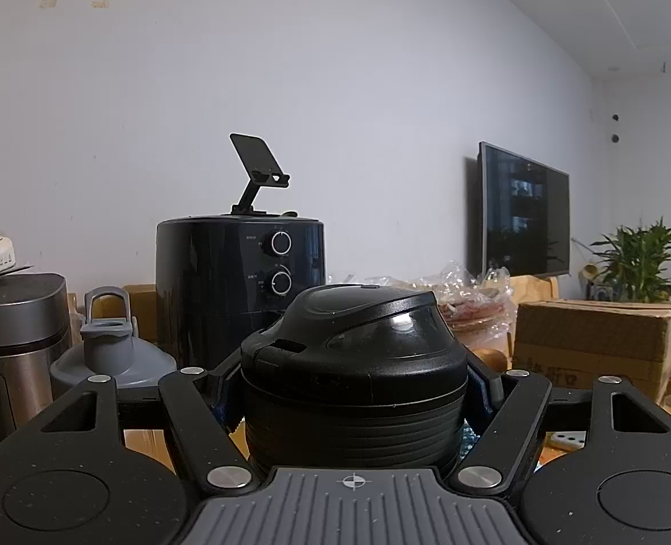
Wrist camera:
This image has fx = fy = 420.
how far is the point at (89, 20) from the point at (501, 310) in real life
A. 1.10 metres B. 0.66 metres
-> A.
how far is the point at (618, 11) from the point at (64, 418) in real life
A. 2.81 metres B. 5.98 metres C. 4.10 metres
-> A.
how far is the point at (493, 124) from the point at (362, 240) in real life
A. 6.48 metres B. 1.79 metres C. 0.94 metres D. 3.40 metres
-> C.
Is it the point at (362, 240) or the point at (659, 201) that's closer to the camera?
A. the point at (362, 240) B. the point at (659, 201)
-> A.
